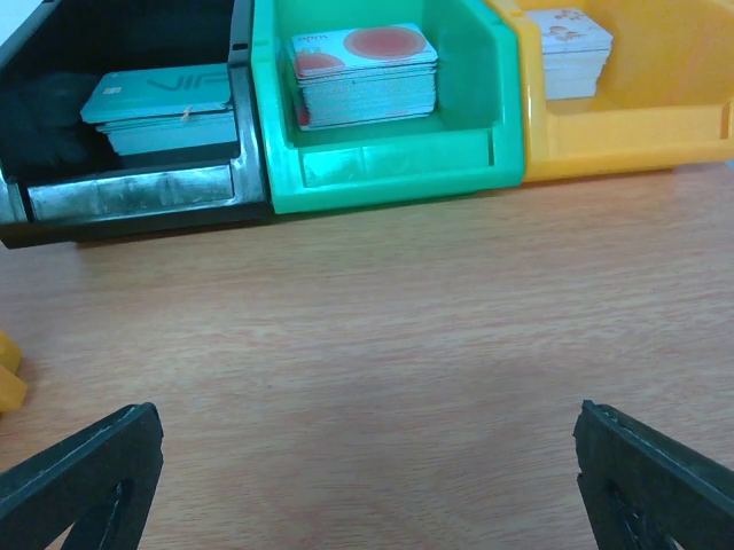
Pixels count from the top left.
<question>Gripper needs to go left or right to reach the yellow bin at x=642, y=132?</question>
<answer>right</answer>
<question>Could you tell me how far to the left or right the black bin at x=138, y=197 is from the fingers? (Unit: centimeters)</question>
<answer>10.5 centimeters to the left</answer>
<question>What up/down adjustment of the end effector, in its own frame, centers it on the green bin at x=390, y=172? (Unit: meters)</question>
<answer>0.021 meters up</answer>
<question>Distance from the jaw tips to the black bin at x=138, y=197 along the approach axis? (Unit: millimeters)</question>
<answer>128 millimeters</answer>
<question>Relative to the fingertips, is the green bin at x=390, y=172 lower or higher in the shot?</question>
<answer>higher</answer>
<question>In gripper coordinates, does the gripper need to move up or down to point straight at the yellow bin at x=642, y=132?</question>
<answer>up</answer>
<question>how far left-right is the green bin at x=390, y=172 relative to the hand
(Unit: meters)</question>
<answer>0.011 meters to the right</answer>
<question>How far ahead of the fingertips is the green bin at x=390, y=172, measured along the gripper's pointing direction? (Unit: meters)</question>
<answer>0.141 meters</answer>
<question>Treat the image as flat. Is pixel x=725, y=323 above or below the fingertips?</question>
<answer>above</answer>
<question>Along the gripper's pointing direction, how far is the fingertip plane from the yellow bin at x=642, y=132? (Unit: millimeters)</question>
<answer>157 millimeters</answer>
